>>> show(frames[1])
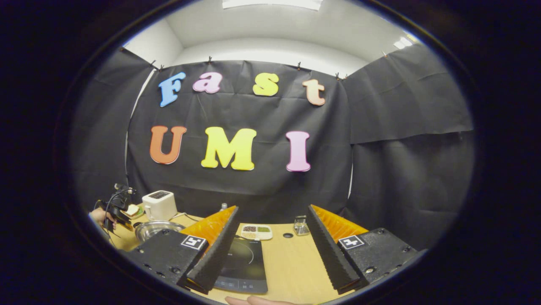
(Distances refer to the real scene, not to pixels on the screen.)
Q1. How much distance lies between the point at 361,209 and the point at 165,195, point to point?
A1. 1271 millimeters

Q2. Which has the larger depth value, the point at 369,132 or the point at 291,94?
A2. the point at 291,94

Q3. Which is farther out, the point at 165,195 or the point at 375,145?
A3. the point at 375,145

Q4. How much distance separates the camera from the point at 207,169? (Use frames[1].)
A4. 838 millimeters

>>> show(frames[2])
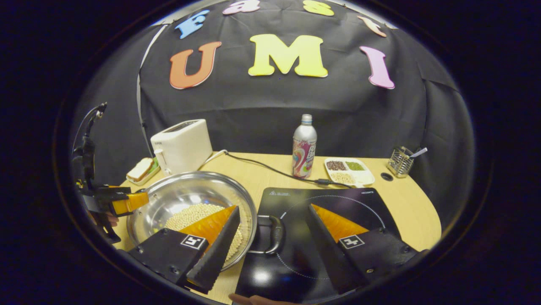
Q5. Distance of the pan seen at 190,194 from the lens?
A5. 281 millimeters

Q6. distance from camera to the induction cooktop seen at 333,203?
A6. 240 millimeters

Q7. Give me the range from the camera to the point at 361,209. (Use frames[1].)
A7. 722 millimeters

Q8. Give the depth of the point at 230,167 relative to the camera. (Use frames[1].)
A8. 867 millimeters

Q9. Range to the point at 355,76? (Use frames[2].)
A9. 435 millimeters

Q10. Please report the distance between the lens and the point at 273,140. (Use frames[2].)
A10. 629 millimeters

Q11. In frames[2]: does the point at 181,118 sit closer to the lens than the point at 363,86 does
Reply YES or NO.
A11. NO

